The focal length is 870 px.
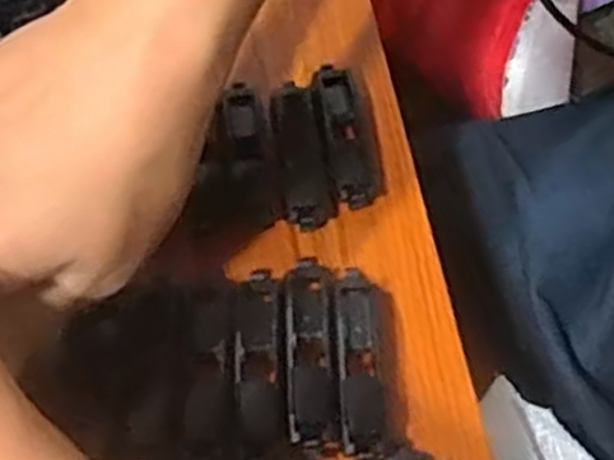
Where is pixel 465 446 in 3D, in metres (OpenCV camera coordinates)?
(0.058, 0.079, 0.313)

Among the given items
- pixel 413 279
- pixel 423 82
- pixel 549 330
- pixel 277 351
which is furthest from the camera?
pixel 423 82

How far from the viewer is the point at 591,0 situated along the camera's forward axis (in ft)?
2.068

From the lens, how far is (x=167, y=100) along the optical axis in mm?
247

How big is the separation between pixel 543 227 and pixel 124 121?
10.34 inches

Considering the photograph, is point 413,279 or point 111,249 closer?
point 111,249

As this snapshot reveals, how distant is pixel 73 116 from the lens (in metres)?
0.242

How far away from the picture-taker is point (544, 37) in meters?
0.572

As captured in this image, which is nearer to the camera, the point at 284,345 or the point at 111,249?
the point at 111,249

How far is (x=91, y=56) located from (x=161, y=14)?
0.023m

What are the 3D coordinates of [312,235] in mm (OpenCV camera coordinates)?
(2, 2, 348)

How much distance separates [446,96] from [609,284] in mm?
246

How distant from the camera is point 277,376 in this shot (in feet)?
1.000

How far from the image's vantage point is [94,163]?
24.2 cm

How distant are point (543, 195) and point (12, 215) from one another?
11.65 inches

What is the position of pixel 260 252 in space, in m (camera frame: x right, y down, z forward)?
(-0.018, 0.009, 0.344)

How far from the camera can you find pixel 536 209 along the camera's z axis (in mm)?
444

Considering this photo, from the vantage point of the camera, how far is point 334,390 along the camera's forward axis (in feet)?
1.004

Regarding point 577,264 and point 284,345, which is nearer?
point 284,345

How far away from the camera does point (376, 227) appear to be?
35.2 cm

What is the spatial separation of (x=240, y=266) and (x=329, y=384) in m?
0.063

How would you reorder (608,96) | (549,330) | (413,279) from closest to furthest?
(413,279), (549,330), (608,96)

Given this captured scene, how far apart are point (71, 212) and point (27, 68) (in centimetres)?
4.5
